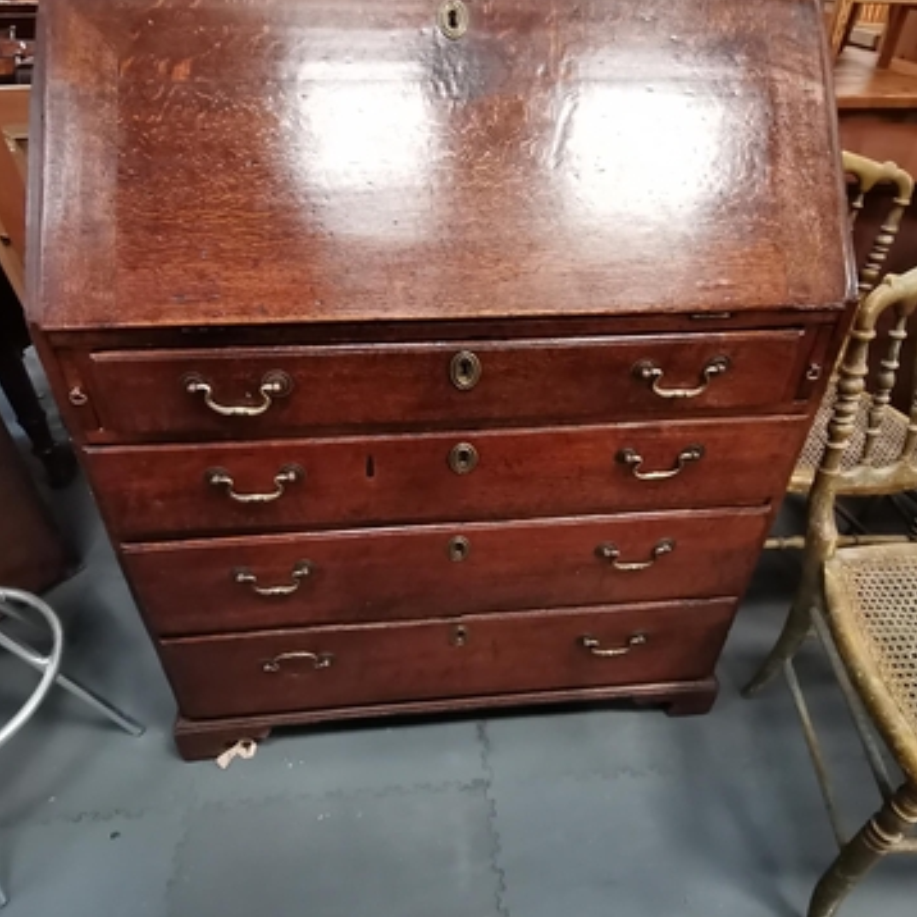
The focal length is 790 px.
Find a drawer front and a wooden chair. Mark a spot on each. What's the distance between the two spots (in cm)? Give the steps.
Drawer front: pixel (441, 385), depth: about 87.0 cm
Wooden chair: pixel (872, 592), depth: about 99.2 cm
Gap in the image plane: about 59.6 cm
Depth gap = 99.2 - 87.0 = 12.2 cm
Total distance = sqrt(gap in the image plane^2 + depth gap^2) = sqrt(59.6^2 + 12.2^2) = 60.8 cm
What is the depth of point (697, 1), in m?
0.886
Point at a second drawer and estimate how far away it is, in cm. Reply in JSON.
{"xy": [441, 475], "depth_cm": 94.7}
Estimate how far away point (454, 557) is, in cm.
102.7
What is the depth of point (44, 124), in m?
0.803
